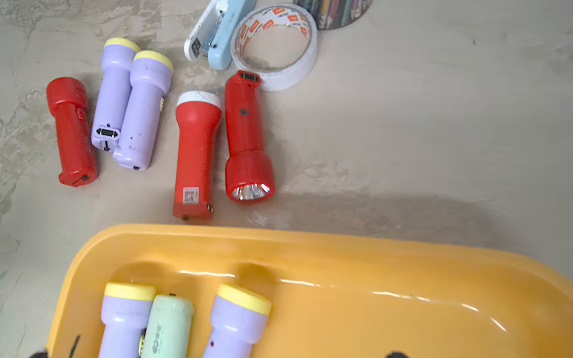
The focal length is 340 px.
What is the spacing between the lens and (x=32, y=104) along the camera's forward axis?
406 mm

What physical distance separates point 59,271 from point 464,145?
415mm

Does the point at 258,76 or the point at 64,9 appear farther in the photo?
the point at 64,9

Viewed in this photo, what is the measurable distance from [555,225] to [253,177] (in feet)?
0.764

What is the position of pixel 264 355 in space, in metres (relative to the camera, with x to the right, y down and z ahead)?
(-0.021, 0.139, 0.283)

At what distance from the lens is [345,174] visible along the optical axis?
0.333 metres

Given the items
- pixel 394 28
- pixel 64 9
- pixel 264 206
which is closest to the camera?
pixel 264 206

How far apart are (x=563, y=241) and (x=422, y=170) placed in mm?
105

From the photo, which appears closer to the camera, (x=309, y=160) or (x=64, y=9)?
(x=309, y=160)

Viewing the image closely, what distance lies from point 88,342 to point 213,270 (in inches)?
4.91

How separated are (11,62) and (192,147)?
365mm

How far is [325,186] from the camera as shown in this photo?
1.082ft

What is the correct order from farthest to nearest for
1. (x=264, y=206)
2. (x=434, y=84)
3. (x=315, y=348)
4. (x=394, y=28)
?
(x=394, y=28)
(x=434, y=84)
(x=264, y=206)
(x=315, y=348)

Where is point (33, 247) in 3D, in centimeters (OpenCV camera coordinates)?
(-29.1, 7.3, 33.5)

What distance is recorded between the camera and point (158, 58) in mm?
353

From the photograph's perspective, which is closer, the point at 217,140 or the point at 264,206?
the point at 264,206

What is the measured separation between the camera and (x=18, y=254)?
0.334m

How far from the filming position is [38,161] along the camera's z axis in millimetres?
374

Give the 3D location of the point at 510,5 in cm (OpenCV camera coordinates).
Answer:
(20.7, -15.4, 37.6)

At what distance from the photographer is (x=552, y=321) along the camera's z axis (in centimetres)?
24.0

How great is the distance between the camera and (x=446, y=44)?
14.48 inches

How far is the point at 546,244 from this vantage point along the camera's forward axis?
300mm

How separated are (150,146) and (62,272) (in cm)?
16.2
